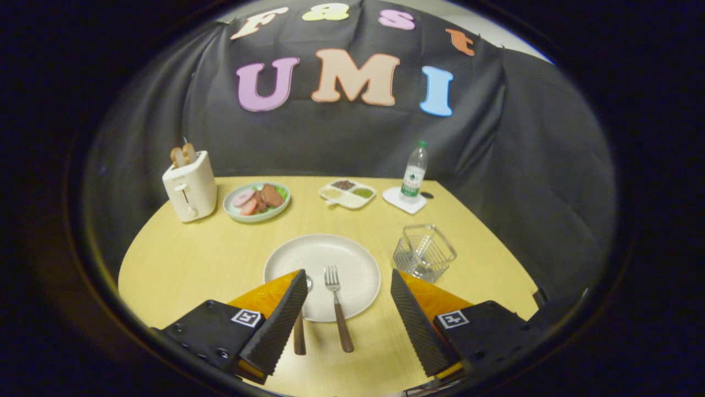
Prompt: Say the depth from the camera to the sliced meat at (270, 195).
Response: 46.8 cm

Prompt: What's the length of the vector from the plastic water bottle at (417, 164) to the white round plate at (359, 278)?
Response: 44.1 cm

